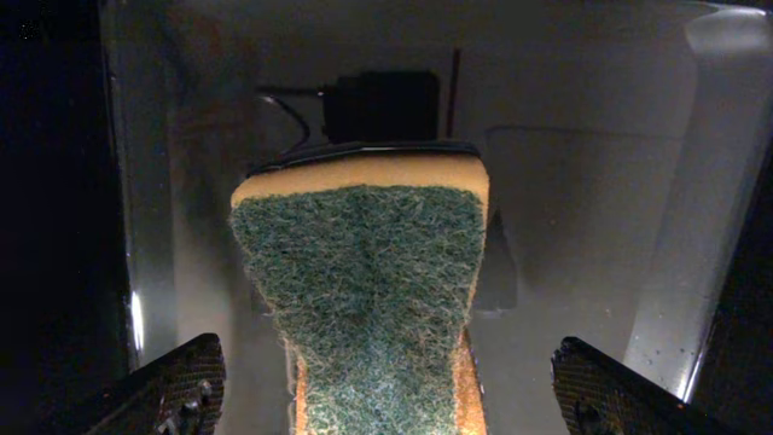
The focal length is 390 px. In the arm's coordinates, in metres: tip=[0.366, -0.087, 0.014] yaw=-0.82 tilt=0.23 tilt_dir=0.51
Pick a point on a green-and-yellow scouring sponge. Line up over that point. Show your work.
Green-and-yellow scouring sponge: pixel (361, 278)
Where the gripper would land: (384, 356)
Offset right in the image: about -0.004 m
Offset up in the image: about 0.026 m
Image right, in the arm's axes = (cos(yaw), sin(yaw)) = (cos(-0.82), sin(-0.82)) = (0.682, -0.731)
Image up, in the arm's axes = (-sin(yaw), cos(yaw)) = (0.731, 0.682)
Move = offset right * image right + offset up * image up = -0.004 * (0.682, -0.731) + 0.026 * (0.731, 0.682) = (0.016, 0.021) m
Target = tip + move = (0.366, -0.087) + (0.016, 0.021) = (0.382, -0.066) m
Length of the move = sqrt(0.016^2 + 0.021^2) = 0.026 m
Lined up to begin with (within 0.02 m)? 0.026 >= 0.02, so no
